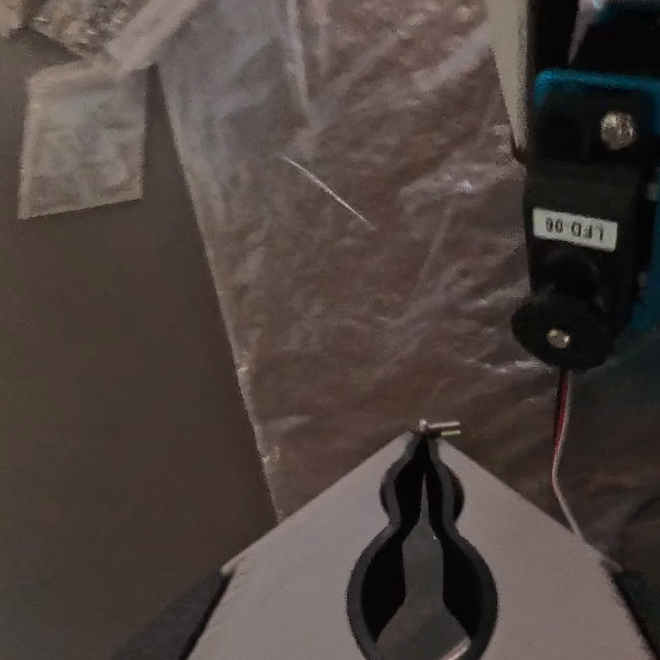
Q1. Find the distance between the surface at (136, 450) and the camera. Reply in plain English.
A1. Along the camera's viewing axis, the surface at (136, 450) is 18.5 cm out.

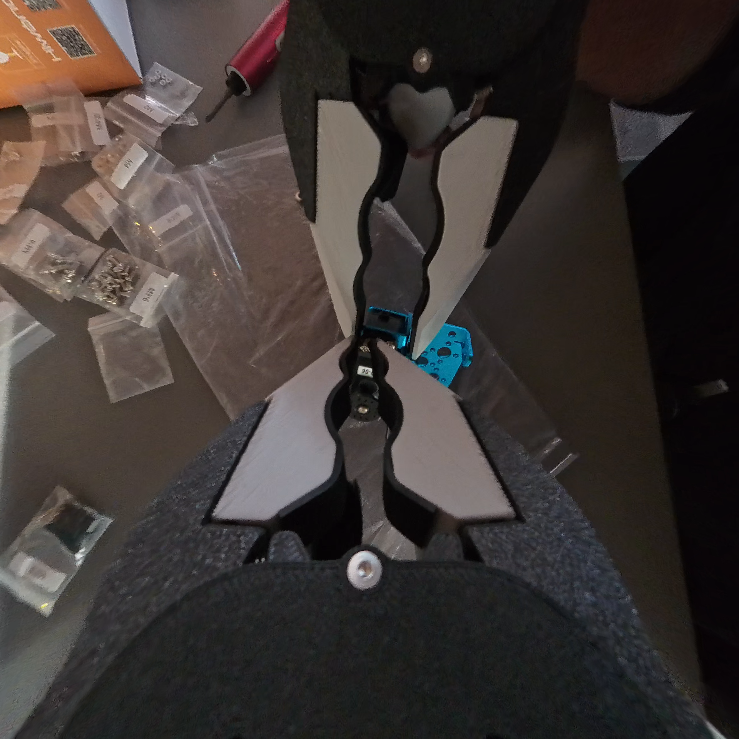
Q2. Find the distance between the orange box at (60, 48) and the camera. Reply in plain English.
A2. Along the camera's viewing axis, the orange box at (60, 48) is 19.5 cm out.

